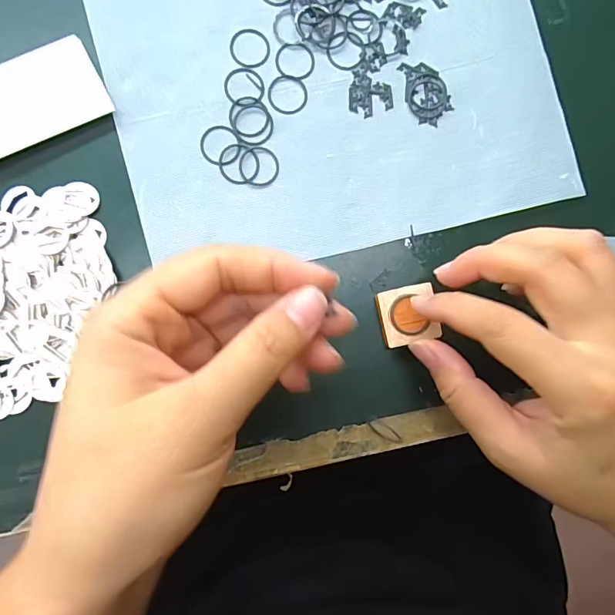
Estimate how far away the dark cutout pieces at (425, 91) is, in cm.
23.9
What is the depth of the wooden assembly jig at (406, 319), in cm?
22.9
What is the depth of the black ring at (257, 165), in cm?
22.9
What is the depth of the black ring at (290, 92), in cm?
23.2
